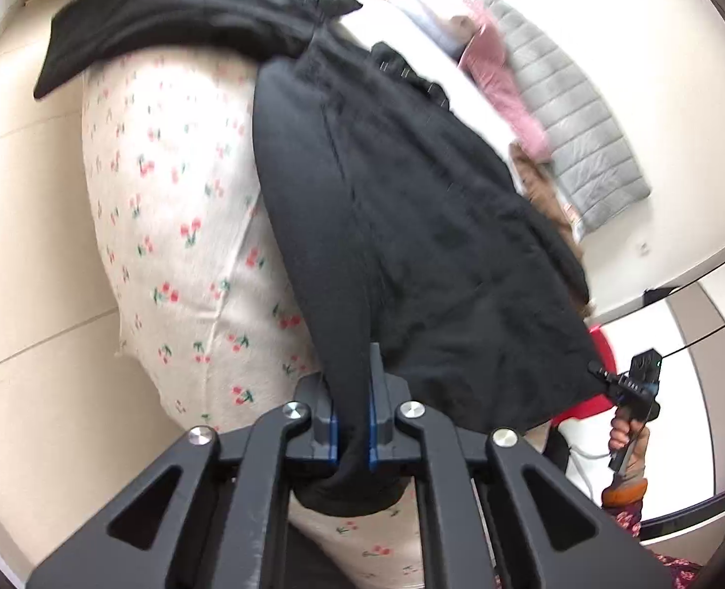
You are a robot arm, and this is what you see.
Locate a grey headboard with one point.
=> (575, 128)
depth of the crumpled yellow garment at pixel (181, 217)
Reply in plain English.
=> I can't tell, because I don't see any crumpled yellow garment.
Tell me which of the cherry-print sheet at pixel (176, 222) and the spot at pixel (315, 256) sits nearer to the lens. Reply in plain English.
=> The closer one is the spot at pixel (315, 256).
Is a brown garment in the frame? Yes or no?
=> yes
